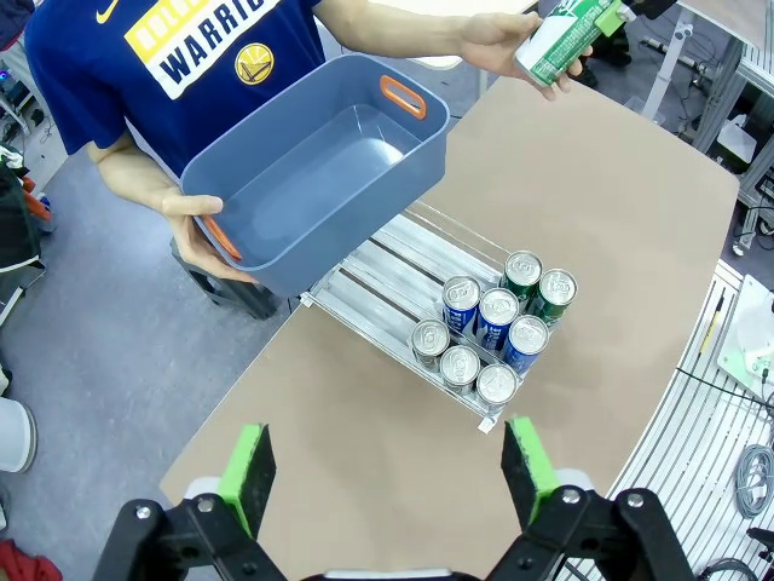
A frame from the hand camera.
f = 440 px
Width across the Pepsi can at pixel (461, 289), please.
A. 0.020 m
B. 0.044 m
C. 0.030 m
B. 0.044 m
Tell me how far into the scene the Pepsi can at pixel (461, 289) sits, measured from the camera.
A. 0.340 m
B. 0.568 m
B. 0.568 m
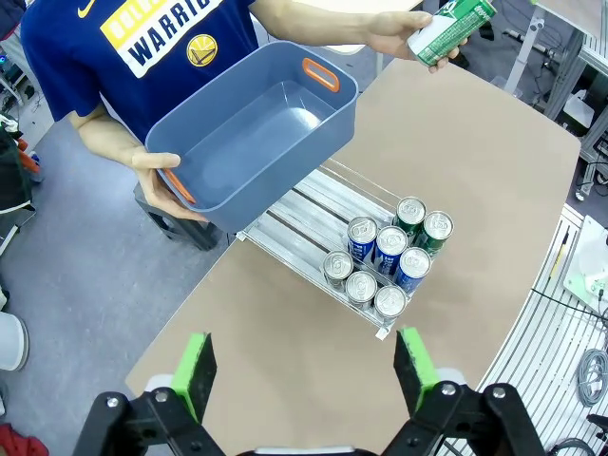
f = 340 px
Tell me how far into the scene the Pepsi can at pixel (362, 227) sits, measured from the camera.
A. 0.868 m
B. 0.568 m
B. 0.568 m
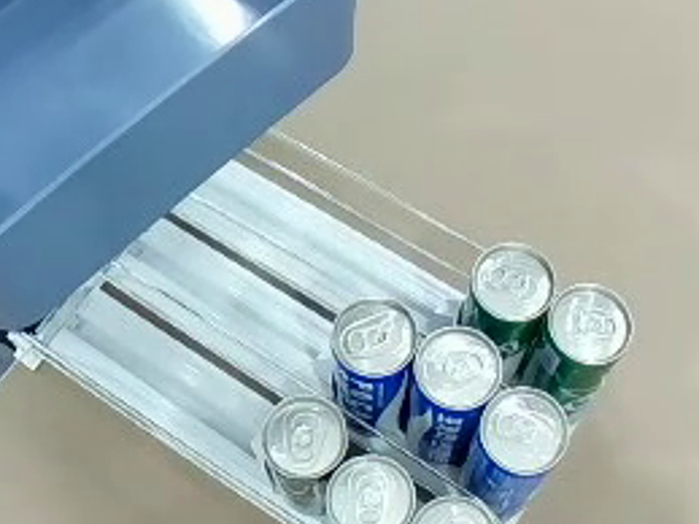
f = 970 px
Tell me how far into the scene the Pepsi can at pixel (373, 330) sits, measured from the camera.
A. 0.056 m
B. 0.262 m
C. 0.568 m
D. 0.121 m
C. 0.568 m
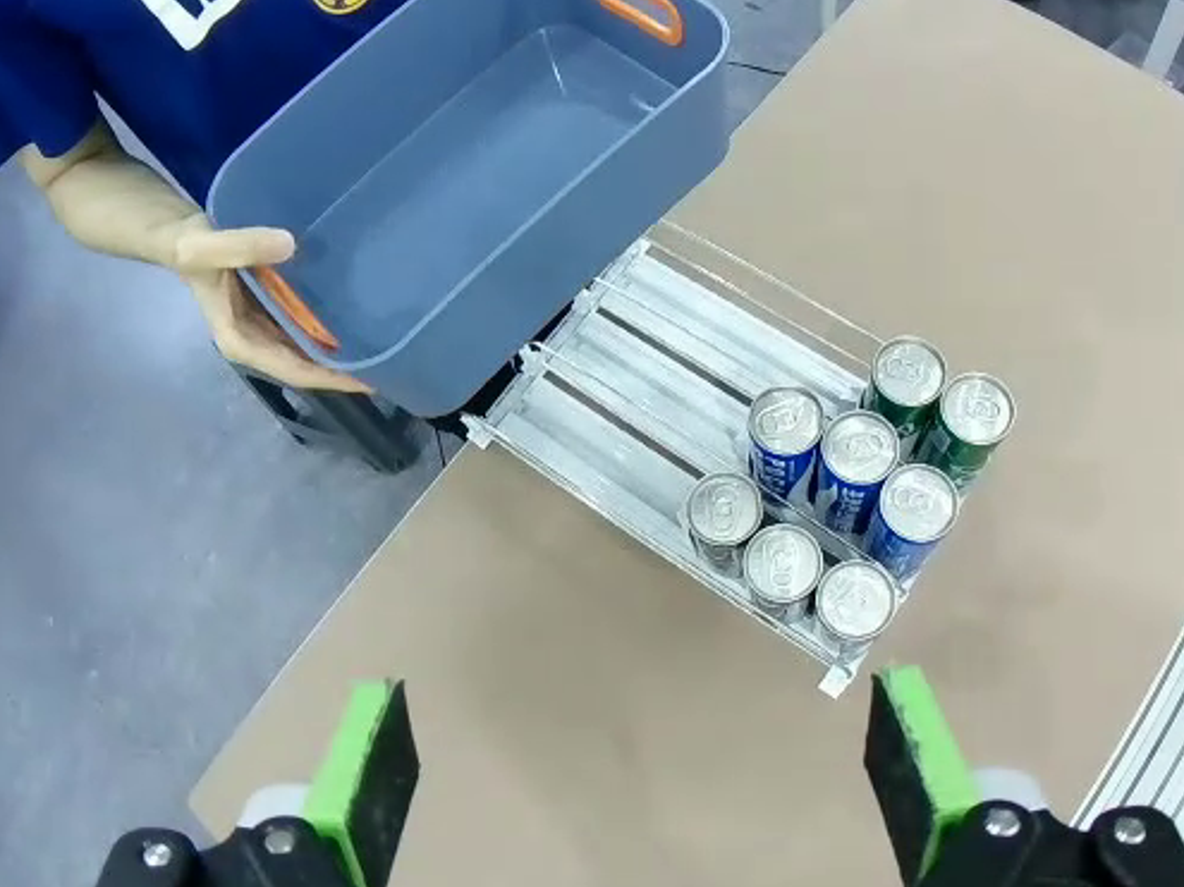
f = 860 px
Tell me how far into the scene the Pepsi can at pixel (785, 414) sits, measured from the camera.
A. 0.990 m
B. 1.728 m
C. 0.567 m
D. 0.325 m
C. 0.567 m
